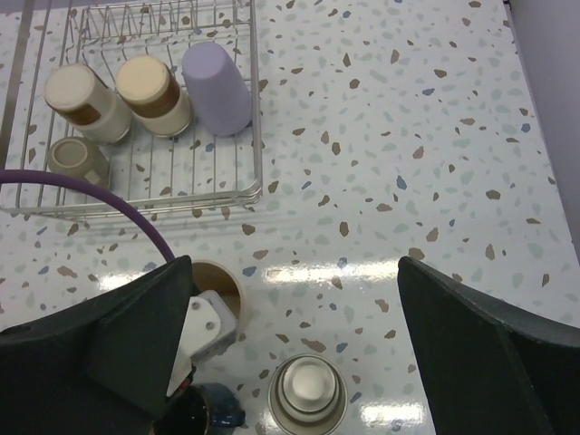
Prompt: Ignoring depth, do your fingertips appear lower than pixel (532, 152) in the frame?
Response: yes

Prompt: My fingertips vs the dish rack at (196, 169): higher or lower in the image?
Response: lower

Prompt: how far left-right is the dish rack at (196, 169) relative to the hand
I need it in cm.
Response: 14.4 centimetres to the left

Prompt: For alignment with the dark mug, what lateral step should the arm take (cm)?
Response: 8.5 centimetres to the left

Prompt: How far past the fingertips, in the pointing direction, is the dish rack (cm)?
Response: 30.4 centimetres

